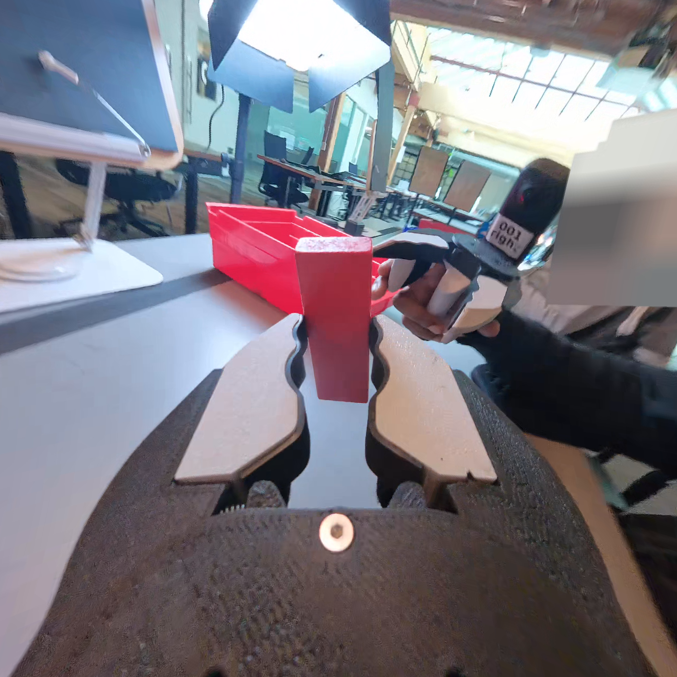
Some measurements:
Prompt: Is it the grey table at x=91, y=384 or the red bin at x=256, y=252 that's farther from the camera?
Response: Of the grey table at x=91, y=384 and the red bin at x=256, y=252, the more remote from the camera is the red bin.

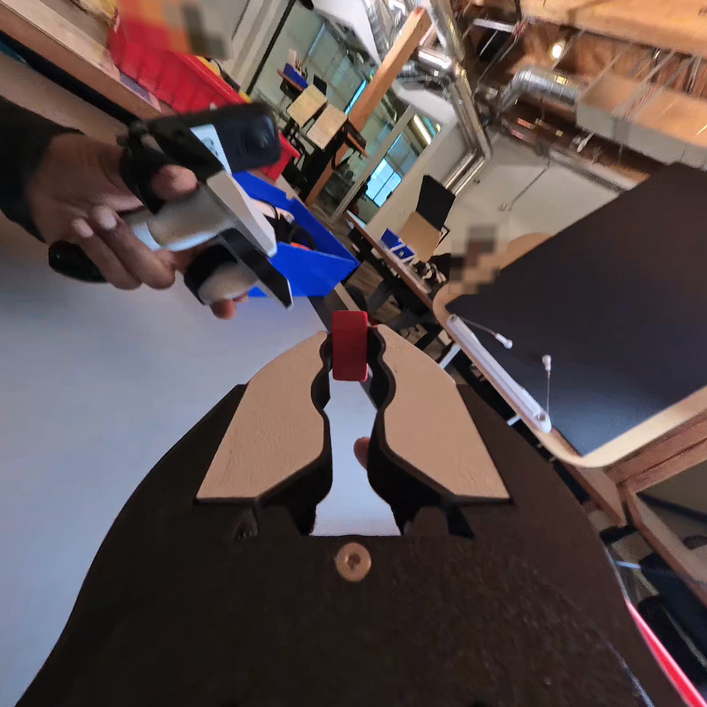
Prompt: Is it the spot at x=656, y=402 or the spot at x=308, y=155 that's farther from the camera?
Response: Of the spot at x=656, y=402 and the spot at x=308, y=155, the more remote from the camera is the spot at x=308, y=155.

